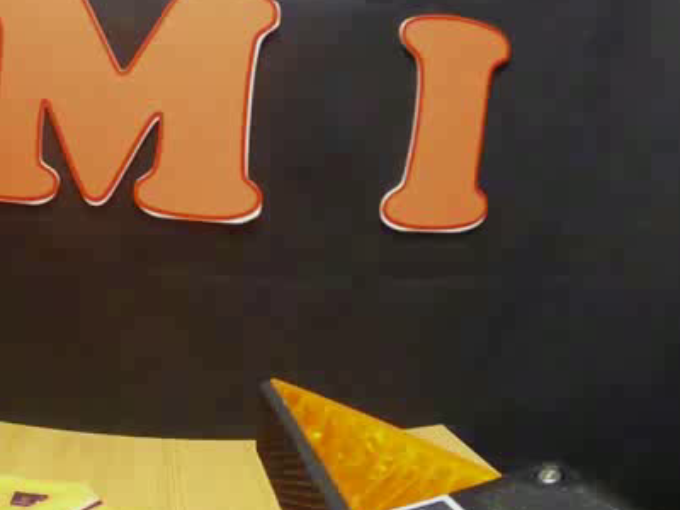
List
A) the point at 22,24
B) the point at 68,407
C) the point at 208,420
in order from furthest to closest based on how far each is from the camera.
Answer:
the point at 208,420 → the point at 68,407 → the point at 22,24

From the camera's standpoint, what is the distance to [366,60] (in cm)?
62.9

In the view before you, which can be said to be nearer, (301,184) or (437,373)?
(301,184)

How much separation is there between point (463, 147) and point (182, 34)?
0.391 metres

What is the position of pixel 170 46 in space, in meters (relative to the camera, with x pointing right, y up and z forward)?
(-0.179, 0.264, 0.545)

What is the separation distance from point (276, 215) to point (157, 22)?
291mm

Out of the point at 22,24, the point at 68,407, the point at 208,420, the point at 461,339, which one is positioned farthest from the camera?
the point at 461,339

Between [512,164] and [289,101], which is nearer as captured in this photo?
[289,101]

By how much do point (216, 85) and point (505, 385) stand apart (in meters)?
0.706

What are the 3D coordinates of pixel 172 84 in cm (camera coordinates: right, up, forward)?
(-18.1, 21.6, 55.8)

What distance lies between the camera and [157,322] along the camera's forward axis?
65.3 centimetres

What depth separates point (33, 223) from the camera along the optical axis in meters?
0.560

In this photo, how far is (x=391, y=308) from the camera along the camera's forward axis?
750mm

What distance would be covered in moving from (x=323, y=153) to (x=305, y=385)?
0.361 m

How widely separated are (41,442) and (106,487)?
134 millimetres

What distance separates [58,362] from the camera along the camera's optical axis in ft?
2.086

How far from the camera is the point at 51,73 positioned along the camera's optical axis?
0.509 metres

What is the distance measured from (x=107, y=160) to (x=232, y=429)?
0.469 meters

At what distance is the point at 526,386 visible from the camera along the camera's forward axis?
0.884m

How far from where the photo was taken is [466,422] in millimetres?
894

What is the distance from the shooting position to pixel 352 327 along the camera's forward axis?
742 mm

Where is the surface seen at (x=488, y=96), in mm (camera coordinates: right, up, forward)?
(215, 221, 696)

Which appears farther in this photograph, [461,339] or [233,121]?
[461,339]
